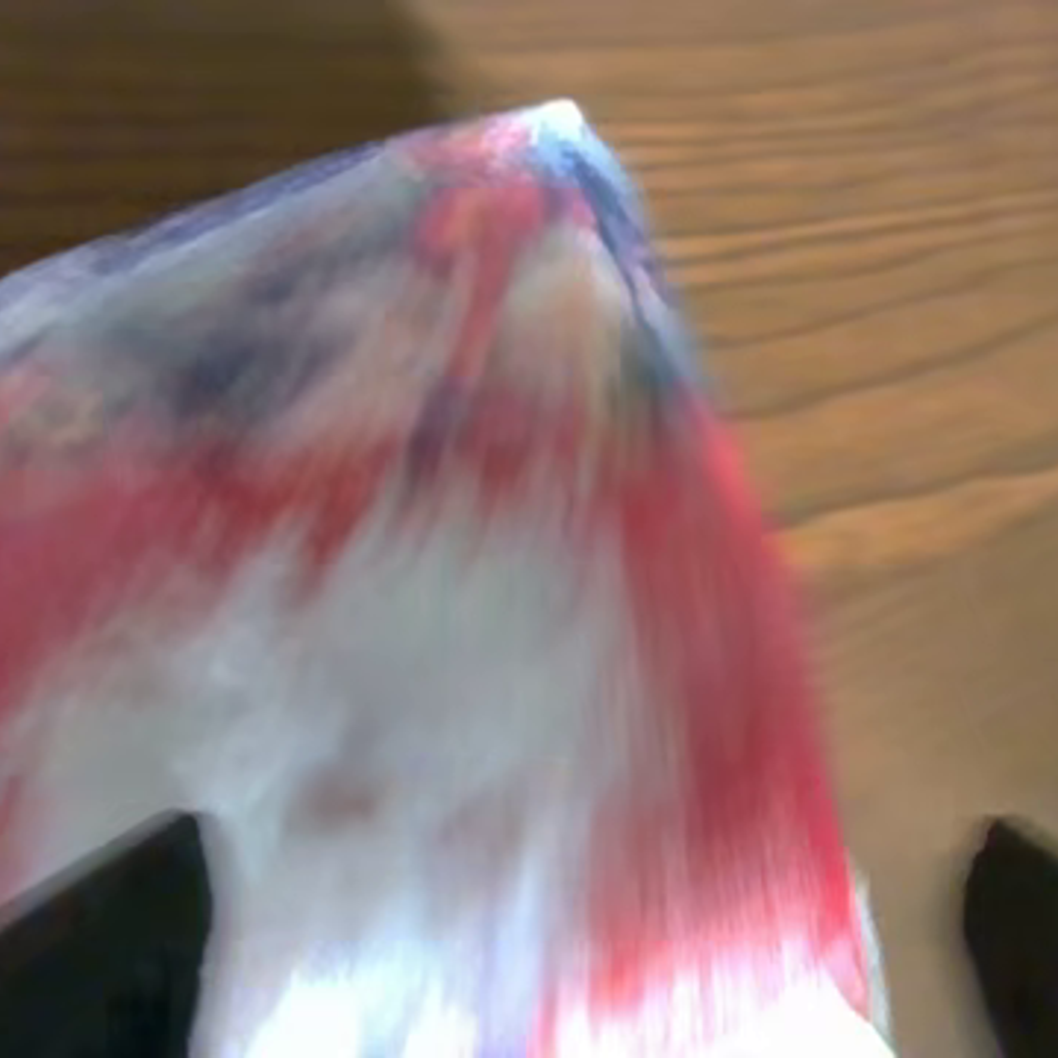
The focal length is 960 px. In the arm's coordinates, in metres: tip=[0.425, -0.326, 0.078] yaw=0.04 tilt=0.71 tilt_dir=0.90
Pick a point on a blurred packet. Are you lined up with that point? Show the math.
Blurred packet: pixel (312, 592)
Going straight down, the gripper lands at: (341, 744)
Offset right in the picture ≈ -0.006 m
Offset up in the picture ≈ 0.026 m
Picture right, in the arm's axes = (cos(yaw), sin(yaw)) = (cos(0.04), sin(0.04)) = (0.999, 0.040)
Picture up, in the arm's axes = (-sin(yaw), cos(yaw)) = (-0.040, 0.999)
Move = offset right × picture right + offset up × picture up = -0.006 × (0.999, 0.040) + 0.026 × (-0.040, 0.999) = (-0.007, 0.026) m
New position = tip + move = (0.425, -0.326) + (-0.007, 0.026) = (0.418, -0.300) m
Length of the move = √((-0.007)² + 0.026²) = 0.027 m
Lined up (within 0.02 m)? 0.027 ≥ 0.02, so no
